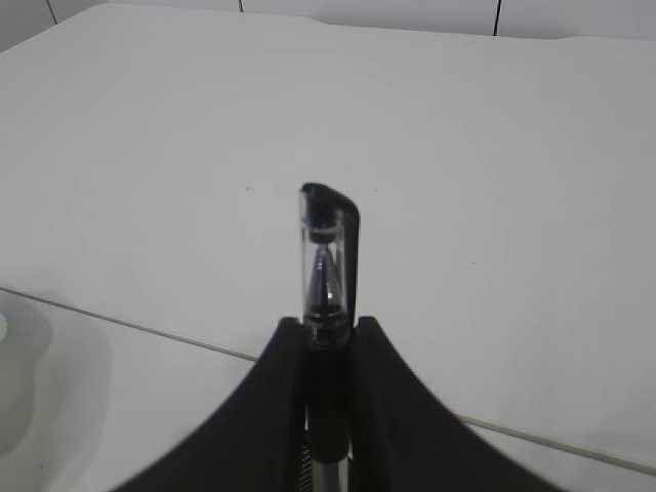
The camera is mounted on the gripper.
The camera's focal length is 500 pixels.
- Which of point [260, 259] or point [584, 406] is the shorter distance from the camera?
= point [584, 406]
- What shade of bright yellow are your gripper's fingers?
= They're black, not yellow.
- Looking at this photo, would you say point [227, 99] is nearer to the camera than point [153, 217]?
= No.
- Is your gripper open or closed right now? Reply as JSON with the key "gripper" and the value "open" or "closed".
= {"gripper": "closed"}
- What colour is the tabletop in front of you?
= The tabletop is white, looking light grey in this light.
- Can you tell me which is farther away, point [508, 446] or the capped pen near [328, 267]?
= point [508, 446]
